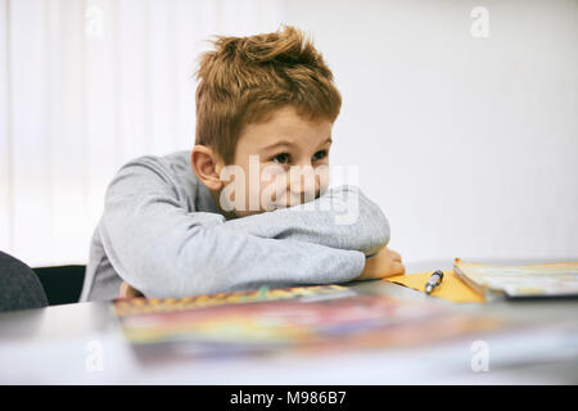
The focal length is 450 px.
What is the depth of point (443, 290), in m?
0.580
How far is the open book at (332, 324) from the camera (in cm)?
37.7
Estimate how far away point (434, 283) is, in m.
0.569
